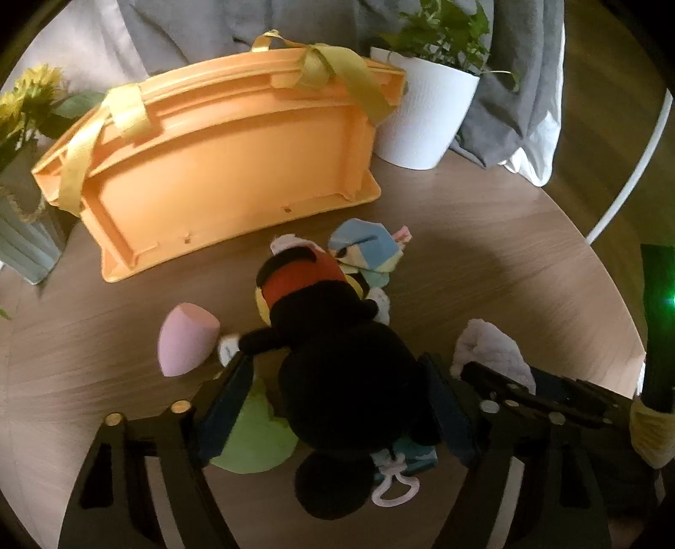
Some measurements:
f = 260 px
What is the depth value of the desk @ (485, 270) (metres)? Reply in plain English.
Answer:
The desk @ (485, 270) is at a depth of 0.227 m.
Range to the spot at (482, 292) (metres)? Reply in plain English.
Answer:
In camera coordinates, the spot at (482, 292) has a depth of 0.212 m.
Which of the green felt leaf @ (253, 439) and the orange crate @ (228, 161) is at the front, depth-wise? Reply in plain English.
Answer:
Of the green felt leaf @ (253, 439) and the orange crate @ (228, 161), the one in front from the camera's view is the green felt leaf.
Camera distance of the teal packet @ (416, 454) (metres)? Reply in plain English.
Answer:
The camera is separated from the teal packet @ (416, 454) by 0.113 m.
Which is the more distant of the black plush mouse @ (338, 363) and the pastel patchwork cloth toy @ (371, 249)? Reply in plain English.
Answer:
Of the black plush mouse @ (338, 363) and the pastel patchwork cloth toy @ (371, 249), the one farther from the camera is the pastel patchwork cloth toy.
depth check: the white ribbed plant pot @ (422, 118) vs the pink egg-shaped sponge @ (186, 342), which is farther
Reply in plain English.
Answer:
Of the white ribbed plant pot @ (422, 118) and the pink egg-shaped sponge @ (186, 342), the one farther from the camera is the white ribbed plant pot.
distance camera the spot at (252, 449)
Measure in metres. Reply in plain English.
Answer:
The distance from the camera to the spot at (252, 449) comes out to 0.113 m.
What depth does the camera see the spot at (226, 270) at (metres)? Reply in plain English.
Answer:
The spot at (226, 270) has a depth from the camera of 0.201 m.
